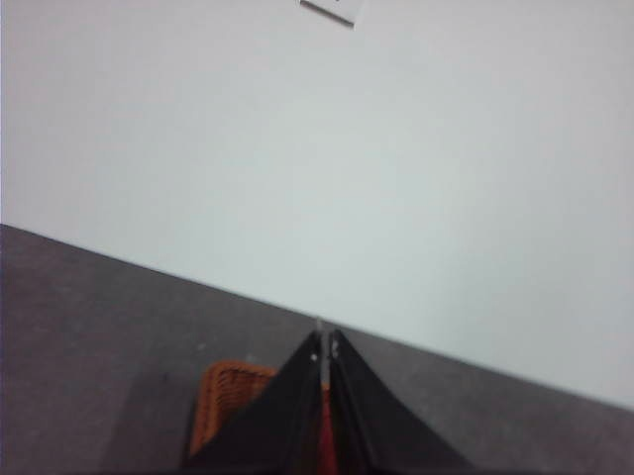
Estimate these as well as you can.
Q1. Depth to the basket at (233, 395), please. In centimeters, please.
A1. 44.0 cm

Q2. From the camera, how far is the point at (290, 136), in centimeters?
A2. 71.0 cm

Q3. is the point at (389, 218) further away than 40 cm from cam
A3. Yes

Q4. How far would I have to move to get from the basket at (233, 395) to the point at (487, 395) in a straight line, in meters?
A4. 0.522 m

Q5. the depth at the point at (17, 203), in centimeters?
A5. 68.0 cm

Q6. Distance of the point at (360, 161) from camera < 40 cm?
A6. No

